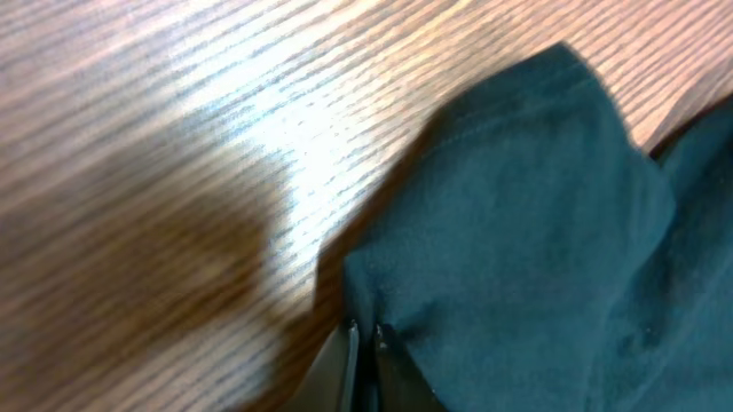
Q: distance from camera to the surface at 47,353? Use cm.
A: The camera is 9.4 centimeters from the surface at 47,353.
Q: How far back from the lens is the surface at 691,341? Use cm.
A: It's about 16.7 centimeters away.
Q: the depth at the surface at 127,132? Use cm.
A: Roughly 9.7 centimeters.
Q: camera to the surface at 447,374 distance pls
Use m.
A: Roughly 0.125 meters from the viewpoint.
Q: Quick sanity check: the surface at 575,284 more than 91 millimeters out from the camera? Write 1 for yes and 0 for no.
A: 1
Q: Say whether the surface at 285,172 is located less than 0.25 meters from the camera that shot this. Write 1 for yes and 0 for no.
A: 1
